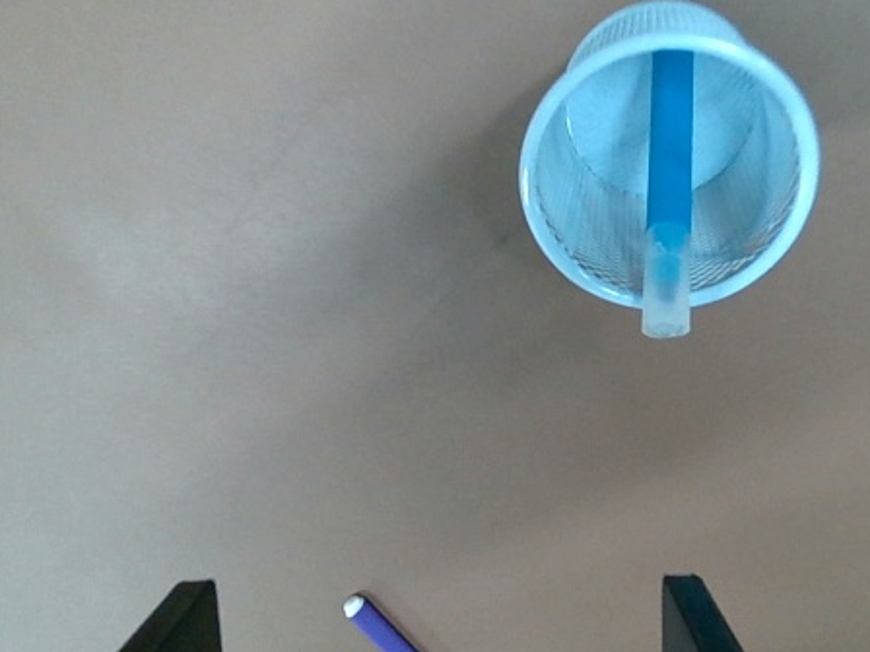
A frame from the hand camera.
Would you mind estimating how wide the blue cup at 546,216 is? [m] 0.090
